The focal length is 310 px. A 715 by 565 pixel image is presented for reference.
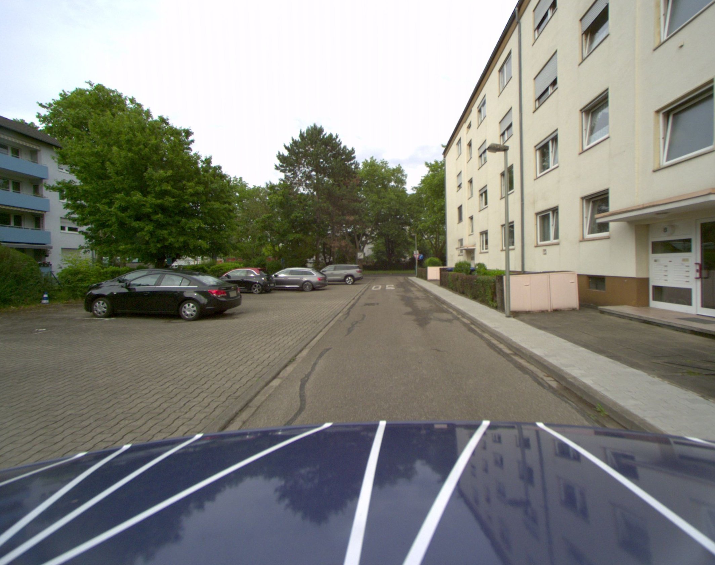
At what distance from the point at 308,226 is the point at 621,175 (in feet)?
90.2

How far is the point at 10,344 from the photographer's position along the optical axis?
748 centimetres

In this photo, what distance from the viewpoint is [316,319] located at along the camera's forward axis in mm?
9869

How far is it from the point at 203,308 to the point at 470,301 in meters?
9.14

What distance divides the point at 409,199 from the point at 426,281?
1090 inches

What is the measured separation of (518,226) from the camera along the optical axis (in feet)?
44.3

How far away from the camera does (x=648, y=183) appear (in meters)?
6.49

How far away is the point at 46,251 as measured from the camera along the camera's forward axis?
28.5 m

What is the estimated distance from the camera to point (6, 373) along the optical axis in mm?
5663

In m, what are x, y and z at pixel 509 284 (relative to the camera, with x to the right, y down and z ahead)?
(3.92, 0.04, 7.54)

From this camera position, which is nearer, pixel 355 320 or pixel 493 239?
pixel 355 320

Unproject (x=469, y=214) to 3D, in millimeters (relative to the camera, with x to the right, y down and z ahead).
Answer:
(8500, -5118, 22051)

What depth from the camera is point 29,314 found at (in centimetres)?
1124

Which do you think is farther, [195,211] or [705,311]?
[195,211]

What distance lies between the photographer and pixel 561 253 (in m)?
10.1

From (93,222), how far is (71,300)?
4008 millimetres

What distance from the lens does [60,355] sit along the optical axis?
659 centimetres

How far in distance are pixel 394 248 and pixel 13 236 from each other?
176 feet

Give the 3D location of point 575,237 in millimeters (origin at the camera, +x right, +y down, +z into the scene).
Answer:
(7094, -1448, 9279)

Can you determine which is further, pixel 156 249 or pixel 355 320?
pixel 156 249

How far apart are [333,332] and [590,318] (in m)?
6.66

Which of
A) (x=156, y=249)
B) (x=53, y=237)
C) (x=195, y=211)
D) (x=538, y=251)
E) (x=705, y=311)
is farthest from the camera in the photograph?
(x=53, y=237)

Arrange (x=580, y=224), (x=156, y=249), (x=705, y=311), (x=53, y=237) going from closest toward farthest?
(x=705, y=311), (x=580, y=224), (x=156, y=249), (x=53, y=237)
